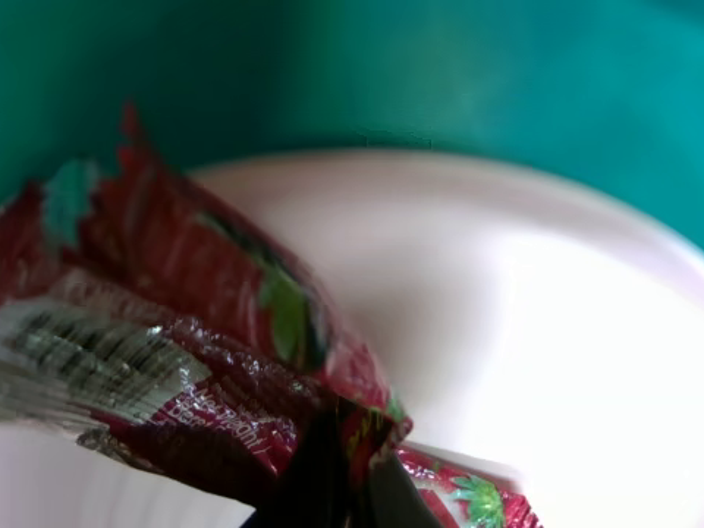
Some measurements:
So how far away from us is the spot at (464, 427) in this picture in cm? The image puts the spot at (464, 427) at a depth of 10.5 cm.
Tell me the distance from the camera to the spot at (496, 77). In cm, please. From where the picture was taken, the spot at (496, 77) is about 7.9 cm away.
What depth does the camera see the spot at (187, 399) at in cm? Measured from the camera, the spot at (187, 399) is 9.0 cm away.
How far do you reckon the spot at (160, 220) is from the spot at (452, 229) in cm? Straight-line distance, the spot at (160, 220) to the spot at (452, 229): 5.2 cm.
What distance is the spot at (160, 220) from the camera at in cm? The spot at (160, 220) has a depth from the camera of 8.0 cm.
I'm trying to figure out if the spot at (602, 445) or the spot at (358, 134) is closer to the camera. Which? The spot at (602, 445) and the spot at (358, 134) differ in depth, and the closer of them is the spot at (358, 134).
